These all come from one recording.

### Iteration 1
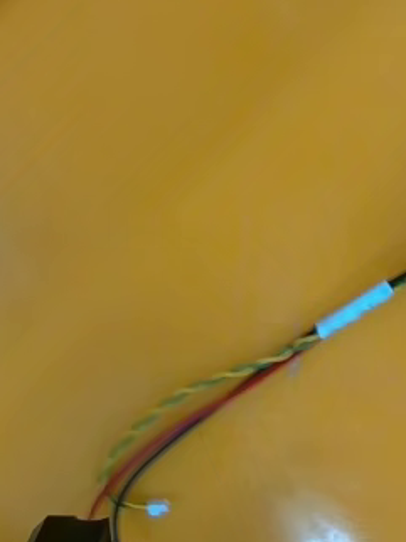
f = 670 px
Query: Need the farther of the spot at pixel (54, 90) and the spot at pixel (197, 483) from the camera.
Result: The spot at pixel (197, 483).

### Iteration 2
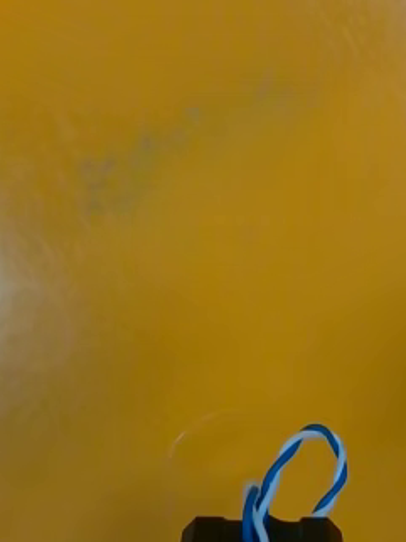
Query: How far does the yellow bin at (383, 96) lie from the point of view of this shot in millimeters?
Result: About 129 mm.
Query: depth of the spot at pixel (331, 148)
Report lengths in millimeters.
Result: About 132 mm.
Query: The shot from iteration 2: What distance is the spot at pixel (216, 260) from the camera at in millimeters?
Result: About 139 mm.
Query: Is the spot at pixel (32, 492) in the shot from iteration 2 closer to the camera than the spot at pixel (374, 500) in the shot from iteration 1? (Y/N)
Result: Y.
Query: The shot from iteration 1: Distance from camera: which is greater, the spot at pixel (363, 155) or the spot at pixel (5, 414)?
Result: The spot at pixel (5, 414).
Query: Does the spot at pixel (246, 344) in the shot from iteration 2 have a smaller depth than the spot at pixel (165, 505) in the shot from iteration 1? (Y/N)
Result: Y.
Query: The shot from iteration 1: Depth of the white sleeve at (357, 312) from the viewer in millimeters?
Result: About 187 mm.
